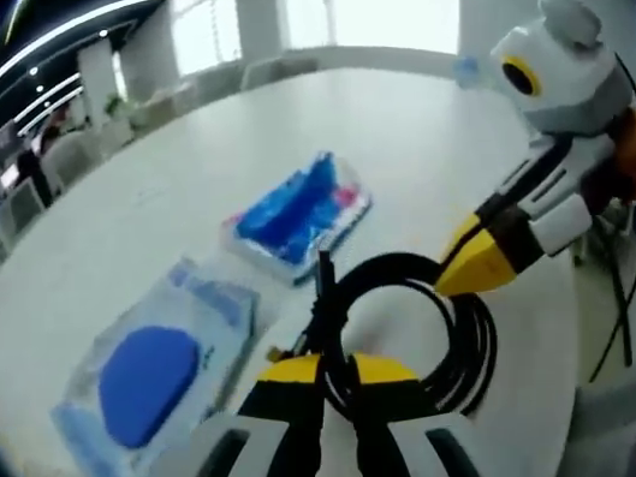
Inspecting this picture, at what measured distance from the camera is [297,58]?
2.103 meters

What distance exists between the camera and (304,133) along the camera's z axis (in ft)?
1.488

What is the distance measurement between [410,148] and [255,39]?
9.472 ft

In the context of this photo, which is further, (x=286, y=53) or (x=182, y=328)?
(x=286, y=53)

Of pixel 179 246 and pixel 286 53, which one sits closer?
pixel 179 246

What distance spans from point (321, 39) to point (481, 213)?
8.388ft

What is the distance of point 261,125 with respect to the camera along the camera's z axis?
1.750 feet

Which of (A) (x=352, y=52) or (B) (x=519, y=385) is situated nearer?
(B) (x=519, y=385)

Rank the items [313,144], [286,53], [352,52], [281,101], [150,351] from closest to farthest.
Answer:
[150,351], [313,144], [281,101], [352,52], [286,53]

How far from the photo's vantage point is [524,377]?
0.364 ft

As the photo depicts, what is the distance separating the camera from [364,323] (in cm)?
16.8

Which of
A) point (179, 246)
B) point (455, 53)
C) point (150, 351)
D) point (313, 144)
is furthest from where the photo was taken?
point (455, 53)

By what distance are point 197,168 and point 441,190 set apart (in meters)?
0.383

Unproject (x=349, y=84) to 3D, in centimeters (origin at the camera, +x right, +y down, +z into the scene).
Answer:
(11.7, -62.7, 89.7)

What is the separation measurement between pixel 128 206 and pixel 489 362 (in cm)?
50.4

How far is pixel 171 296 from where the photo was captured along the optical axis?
0.185 metres

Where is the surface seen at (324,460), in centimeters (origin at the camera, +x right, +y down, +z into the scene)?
(0.1, 12.3, 10.2)

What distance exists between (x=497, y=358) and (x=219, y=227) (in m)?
0.284

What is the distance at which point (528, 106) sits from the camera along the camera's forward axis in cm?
10.2

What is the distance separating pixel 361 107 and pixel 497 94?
1.047m

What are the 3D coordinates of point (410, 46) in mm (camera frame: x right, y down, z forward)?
(713, -1576, 1533)

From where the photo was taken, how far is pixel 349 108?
57.8 centimetres

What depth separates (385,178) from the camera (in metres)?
0.306
